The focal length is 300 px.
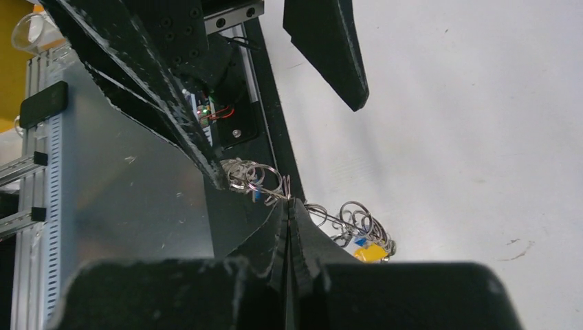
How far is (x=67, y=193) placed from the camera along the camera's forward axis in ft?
1.974

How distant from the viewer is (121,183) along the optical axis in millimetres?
562

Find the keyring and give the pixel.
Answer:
(260, 180)

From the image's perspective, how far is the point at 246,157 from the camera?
19.29 inches

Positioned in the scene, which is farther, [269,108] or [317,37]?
[269,108]

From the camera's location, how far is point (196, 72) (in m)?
0.424

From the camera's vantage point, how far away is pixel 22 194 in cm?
64.7

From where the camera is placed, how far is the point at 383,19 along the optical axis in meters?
0.473

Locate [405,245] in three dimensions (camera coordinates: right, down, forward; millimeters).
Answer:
(148, 101, 385)

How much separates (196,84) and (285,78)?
14.7 cm

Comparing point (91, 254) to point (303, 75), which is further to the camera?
point (91, 254)

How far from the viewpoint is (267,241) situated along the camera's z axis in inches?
3.50

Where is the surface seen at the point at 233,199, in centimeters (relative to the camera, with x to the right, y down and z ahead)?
(-9.5, 5.1, 47.8)

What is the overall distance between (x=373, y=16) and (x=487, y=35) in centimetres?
16.8

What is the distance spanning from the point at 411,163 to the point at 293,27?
299 millimetres

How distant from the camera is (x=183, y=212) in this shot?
0.503 meters

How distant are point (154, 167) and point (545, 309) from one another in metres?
0.600
